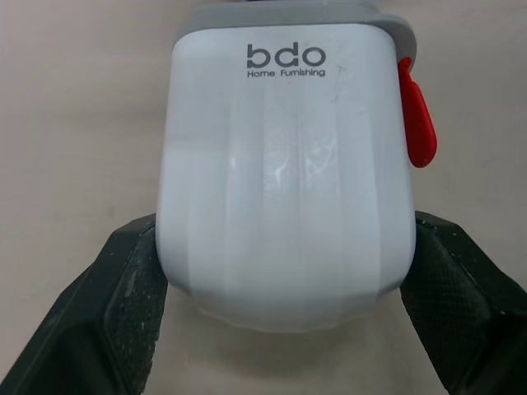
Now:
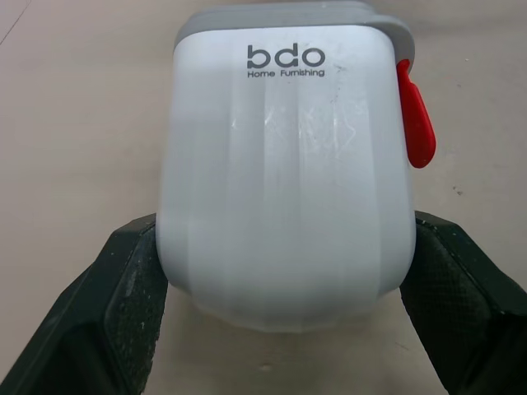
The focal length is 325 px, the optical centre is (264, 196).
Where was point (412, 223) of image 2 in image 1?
on the gripper
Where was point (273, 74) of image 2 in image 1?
moved
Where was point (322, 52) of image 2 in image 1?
moved
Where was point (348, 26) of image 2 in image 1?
moved
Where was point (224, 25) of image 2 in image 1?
moved
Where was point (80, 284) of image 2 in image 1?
on the gripper
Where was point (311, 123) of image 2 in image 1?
moved
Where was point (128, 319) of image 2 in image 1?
on the gripper
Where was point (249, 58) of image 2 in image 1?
moved
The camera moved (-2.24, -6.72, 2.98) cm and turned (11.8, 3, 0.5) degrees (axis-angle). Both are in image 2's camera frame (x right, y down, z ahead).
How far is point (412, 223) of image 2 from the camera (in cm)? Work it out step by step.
Match in image 1: it moves with the camera, so can't triangulate
Depth ≈ 7.0 cm
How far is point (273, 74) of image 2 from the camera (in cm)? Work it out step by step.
Match in image 1: it moved, so can't triangulate
Depth ≈ 7.9 cm
